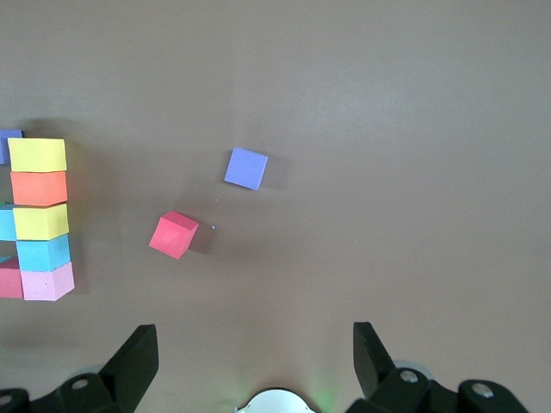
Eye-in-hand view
camera depth of point column 244, row 140 ... 62.7 centimetres
point column 145, row 62 depth ... 60.7 centimetres
point column 256, row 147 observed depth ... 62.9 centimetres
